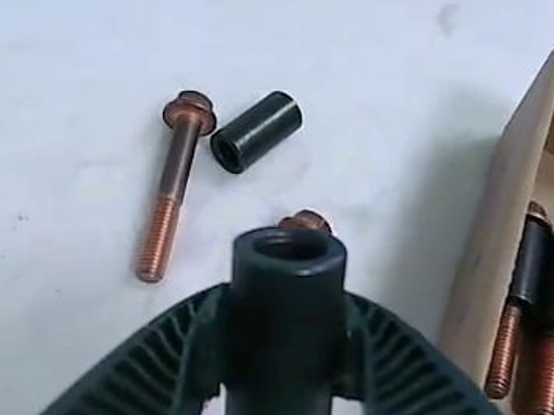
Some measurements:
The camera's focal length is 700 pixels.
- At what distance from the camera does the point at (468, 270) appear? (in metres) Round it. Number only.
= 0.27
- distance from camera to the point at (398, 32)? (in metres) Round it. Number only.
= 0.38
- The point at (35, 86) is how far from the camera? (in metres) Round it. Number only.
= 0.31
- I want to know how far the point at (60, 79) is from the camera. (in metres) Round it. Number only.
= 0.32
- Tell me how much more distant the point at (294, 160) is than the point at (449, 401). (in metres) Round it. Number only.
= 0.21
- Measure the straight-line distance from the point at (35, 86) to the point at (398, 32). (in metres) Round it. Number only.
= 0.19
